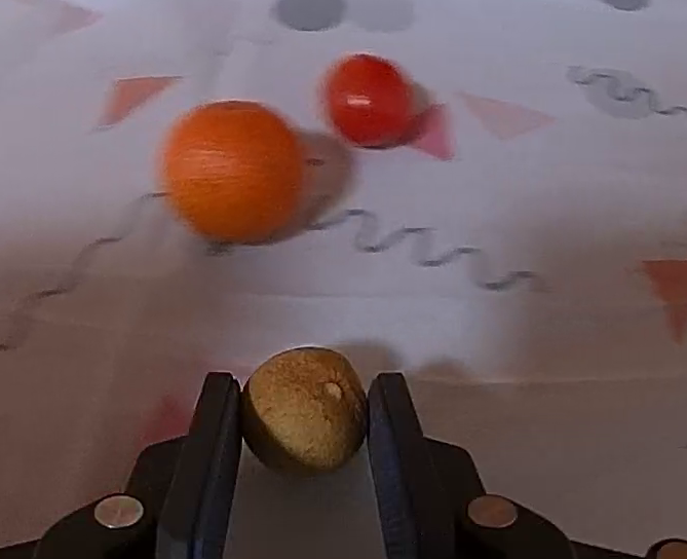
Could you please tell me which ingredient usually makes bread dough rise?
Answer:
Usually yeast.
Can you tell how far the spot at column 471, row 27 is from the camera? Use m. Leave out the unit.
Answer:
0.234
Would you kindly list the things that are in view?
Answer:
There is a black gripper, a small round brown object, a round orange item, a shiny round red item and a pale patterned covering.
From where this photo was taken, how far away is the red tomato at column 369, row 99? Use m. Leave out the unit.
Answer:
0.181
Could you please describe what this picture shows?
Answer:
A black two-fingered gripper is holding a small, round, brownish object above a pale surface patterned with triangles, circles and squiggles, with a round orange item and a round red item lying beyond it.
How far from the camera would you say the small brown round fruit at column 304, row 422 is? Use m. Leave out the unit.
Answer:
0.111
